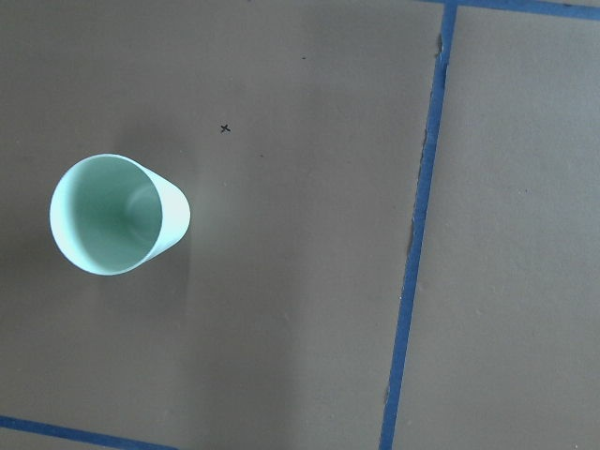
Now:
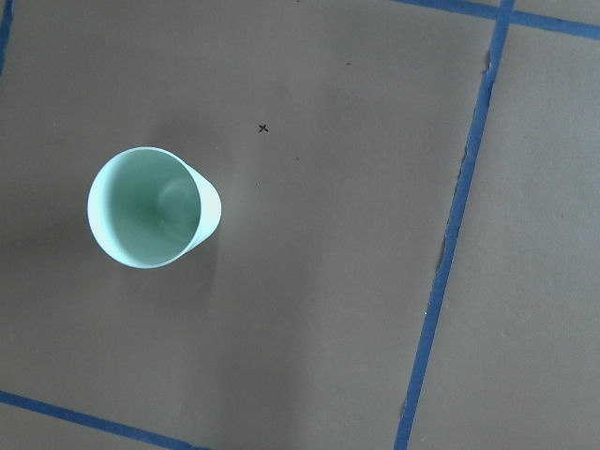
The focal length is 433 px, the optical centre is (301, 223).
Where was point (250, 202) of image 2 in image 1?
[218, 202]
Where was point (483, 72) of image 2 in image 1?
[436, 55]
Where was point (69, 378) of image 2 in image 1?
[53, 393]
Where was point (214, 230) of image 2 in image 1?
[184, 232]
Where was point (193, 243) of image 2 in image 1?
[159, 246]
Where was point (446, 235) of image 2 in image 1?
[414, 219]
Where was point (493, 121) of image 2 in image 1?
[450, 102]
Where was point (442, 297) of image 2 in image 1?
[416, 280]
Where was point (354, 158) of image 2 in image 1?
[318, 150]
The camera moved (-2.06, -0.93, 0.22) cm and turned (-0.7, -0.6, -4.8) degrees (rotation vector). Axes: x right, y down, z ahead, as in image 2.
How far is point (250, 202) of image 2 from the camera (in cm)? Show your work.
In image 1: (218, 202)
Lens distortion: small
With the camera's turn undone = (218, 202) rotated by (0.7, 0.6, 4.8) degrees = (225, 190)
Shift in x = 225 - 250 = -25 px
Pixels from centre = 225 - 301 = -76 px
Depth = (focal length · move right - pixels from centre · move ahead) / shift = (433 · (-2.06) - (-76) · 0.22) / (-25) = (-891.98 - (-16.72)) / (-25) = -875.26 / (-25) = 35.0 cm
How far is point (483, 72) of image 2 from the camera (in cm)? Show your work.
In image 1: (436, 55)
Lens distortion: small
With the camera's turn undone = (436, 55) rotated by (0.7, 0.6, 4.8) degrees = (456, 60)
Shift in x = 456 - 483 = -27 px
Pixels from centre = 456 - 301 = 155 px
Depth = (focal length · move right - pixels from centre · move ahead) / shift = (433 · (-2.06) - 155 · 0.22) / (-27) = (-891.98 - 34.1) / (-27) = -926.08 / (-27) = 34.3 cm
